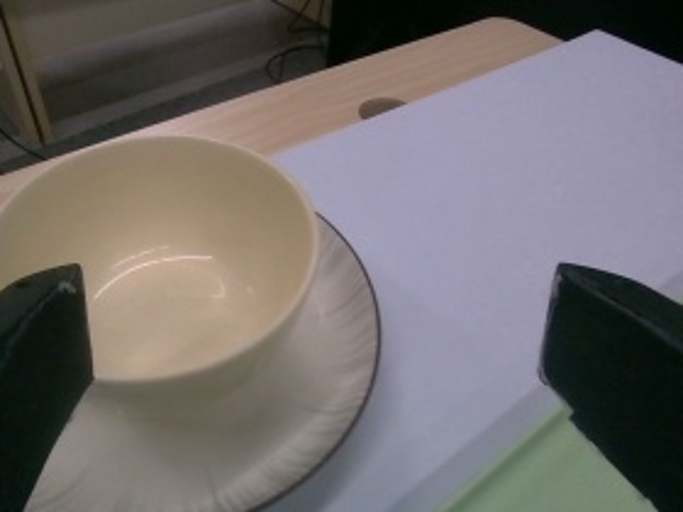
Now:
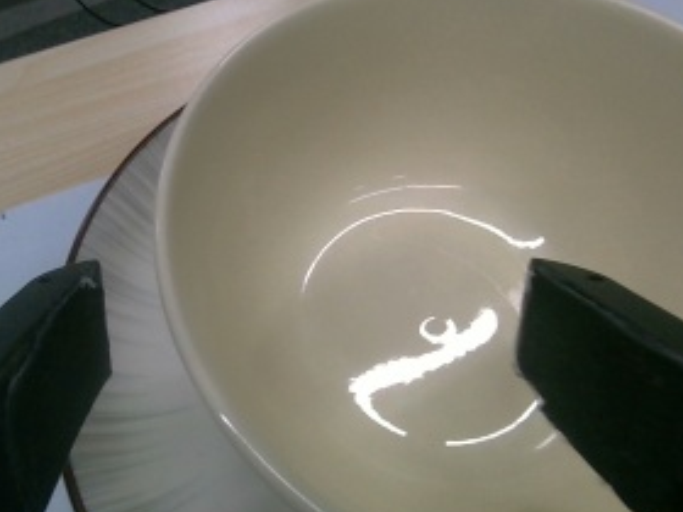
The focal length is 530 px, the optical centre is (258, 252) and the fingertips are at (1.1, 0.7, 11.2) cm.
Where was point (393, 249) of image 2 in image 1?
[144, 289]
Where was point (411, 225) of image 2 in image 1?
[156, 274]
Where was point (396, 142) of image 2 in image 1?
[134, 222]
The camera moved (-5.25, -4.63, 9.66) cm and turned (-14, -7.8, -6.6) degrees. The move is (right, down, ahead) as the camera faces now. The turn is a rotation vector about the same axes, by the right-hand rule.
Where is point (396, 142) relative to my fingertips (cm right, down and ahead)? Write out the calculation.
Match in image 1: (134, 222)
Lens distortion: small
With the camera's turn undone = (134, 222) rotated by (14, 7.8, 6.6) degrees = (216, 79)
Shift in x = 216 - 396 = -180 px
Pixels from centre = 216 - 258 = -42 px
Depth = (focal length × move right - pixels from centre × move ahead) / shift = (530 × (-5.25) - (-42) × 9.66) / (-180) = (-2782.5 - (-405.72)) / (-180) = -2376.78 / (-180) = 13.2 cm
Right of the camera = (x - centre x) × depth / focal length = (396 - 258) × 13.2 / 530 = 3.4 cm
Down from the camera = (y - centre y) × depth / focal length = (142 - 252) × 13.2 / 530 = -2.7 cm
From the fingertips = (right, down, depth) - fingertips = (3.4, -2.7, 13.2) - (1.1, 0.7, 11.2) = (2.3, -3.4, 2.0) cm
Is that point where the fingertips would close? no
